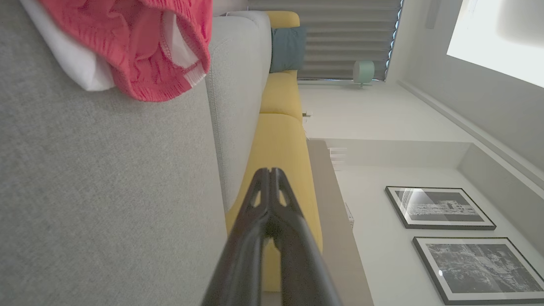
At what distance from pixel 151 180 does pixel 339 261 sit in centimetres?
104.2

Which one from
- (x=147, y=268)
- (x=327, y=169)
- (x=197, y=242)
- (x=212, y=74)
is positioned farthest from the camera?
(x=327, y=169)

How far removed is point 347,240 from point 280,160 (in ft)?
1.655

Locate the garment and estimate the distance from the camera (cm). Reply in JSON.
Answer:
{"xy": [150, 25], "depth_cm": 16.4}

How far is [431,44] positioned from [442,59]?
340 millimetres

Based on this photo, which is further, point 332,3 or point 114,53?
point 332,3

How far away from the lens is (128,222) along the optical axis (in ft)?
0.630

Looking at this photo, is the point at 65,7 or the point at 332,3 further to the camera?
the point at 332,3

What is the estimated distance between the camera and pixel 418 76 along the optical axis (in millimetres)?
3352

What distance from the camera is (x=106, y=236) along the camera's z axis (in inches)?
6.64

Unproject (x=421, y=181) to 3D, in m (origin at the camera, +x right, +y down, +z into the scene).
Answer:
(1.258, 0.242, 2.033)

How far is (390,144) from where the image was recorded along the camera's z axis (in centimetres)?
210.4

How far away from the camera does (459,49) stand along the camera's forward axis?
260.0cm

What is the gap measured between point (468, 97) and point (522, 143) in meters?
0.767

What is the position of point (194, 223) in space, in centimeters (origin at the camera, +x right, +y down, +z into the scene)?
(-10.6, 9.6, 32.7)

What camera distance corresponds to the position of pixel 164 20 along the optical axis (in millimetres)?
199

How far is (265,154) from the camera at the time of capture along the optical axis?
1.251 metres

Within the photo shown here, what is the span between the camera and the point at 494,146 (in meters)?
1.986
